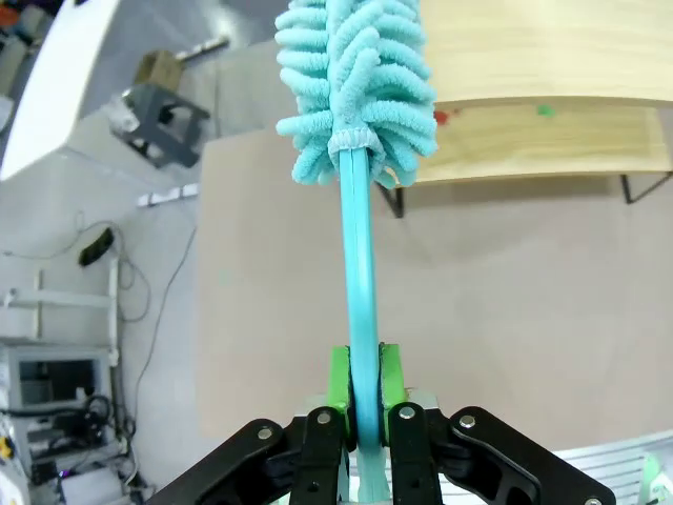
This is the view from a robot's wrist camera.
what is distance between the teal fluffy duster @ column 358, row 84 and the point at column 424, row 209
(Unit: inches)
Answer:
20.1
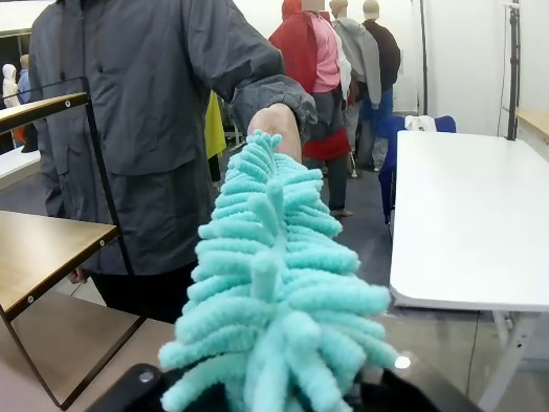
what is distance between the point at column 536, row 377 and the point at column 382, row 280
(Unit: inches)
Answer:
36.5
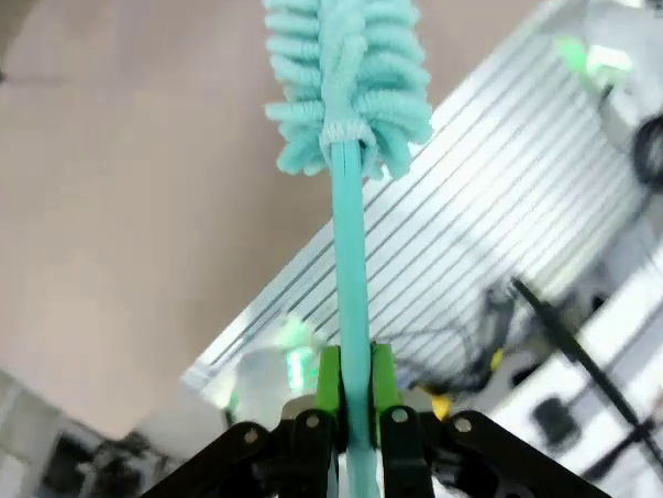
what is distance between the duster @ column 346, row 73 and the point at column 213, row 460
(Unit: inches)
Answer:
4.5
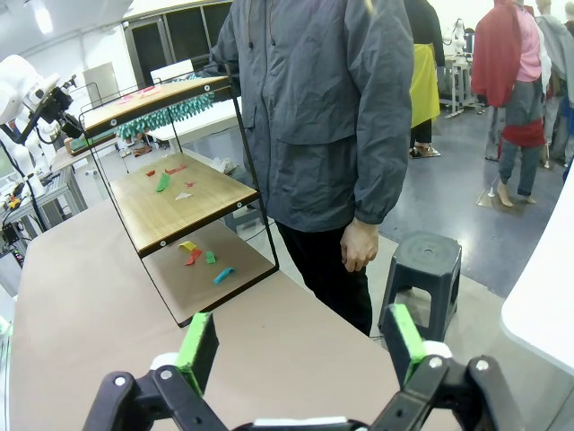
what is distance between the dark stool @ column 421, row 259 and the point at column 261, row 383
(Unit: inches)
Answer:
36.9
